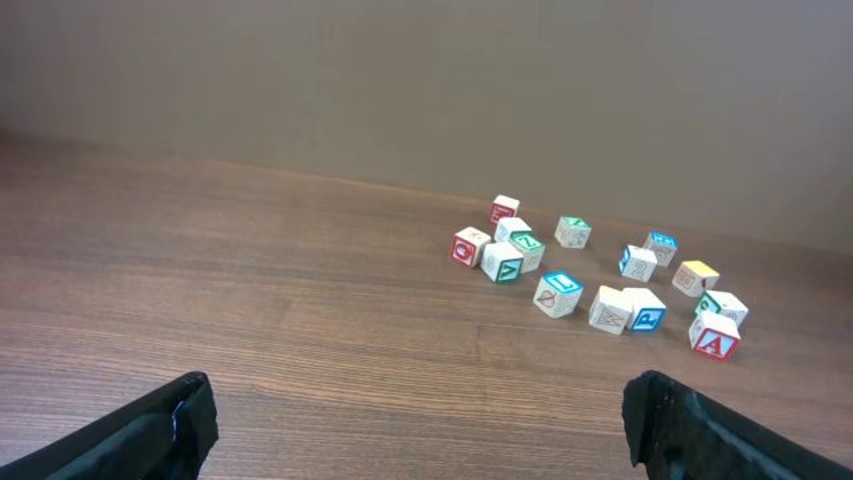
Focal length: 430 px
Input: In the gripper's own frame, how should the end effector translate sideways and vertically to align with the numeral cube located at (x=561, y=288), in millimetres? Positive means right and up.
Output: [126, -146]
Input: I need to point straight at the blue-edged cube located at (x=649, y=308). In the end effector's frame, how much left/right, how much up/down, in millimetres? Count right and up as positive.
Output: [208, -162]
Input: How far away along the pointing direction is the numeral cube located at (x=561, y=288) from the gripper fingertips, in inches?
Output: 10.8
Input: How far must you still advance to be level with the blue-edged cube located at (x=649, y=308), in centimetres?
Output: 26.4
